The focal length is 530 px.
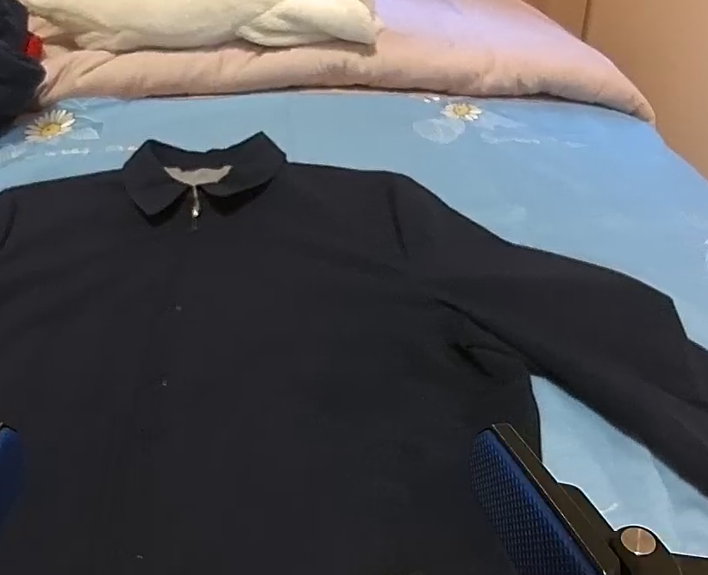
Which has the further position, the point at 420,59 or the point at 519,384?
the point at 420,59

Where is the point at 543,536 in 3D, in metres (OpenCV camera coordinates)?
(0.038, 0.046, 0.088)

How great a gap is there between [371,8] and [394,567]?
791 millimetres

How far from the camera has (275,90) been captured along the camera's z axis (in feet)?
2.431

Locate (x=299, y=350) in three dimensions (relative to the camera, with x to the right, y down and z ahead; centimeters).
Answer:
(-3.7, 4.4, 36.8)

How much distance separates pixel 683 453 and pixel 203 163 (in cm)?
54.0

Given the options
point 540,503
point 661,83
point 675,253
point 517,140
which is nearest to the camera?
point 540,503

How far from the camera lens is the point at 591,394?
0.354m

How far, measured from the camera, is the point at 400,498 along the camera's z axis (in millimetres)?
294

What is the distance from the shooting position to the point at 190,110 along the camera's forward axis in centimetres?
68.2

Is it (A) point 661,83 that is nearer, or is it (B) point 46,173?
(B) point 46,173

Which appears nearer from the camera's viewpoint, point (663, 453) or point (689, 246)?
point (663, 453)

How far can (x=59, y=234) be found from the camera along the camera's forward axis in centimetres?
44.8

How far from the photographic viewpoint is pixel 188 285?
41.6 cm

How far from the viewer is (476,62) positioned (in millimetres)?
772

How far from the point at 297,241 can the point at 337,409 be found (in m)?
0.177

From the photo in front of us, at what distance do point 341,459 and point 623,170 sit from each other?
1.845ft

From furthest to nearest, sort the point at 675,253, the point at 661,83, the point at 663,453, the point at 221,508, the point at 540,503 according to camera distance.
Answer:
the point at 661,83 > the point at 675,253 > the point at 663,453 > the point at 221,508 > the point at 540,503

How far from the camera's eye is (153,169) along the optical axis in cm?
51.9

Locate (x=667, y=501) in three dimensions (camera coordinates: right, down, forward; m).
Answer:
(0.222, 0.143, 0.298)

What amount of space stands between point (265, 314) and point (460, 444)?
0.172 metres

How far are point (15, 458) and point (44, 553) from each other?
0.657ft

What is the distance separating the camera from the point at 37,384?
320mm
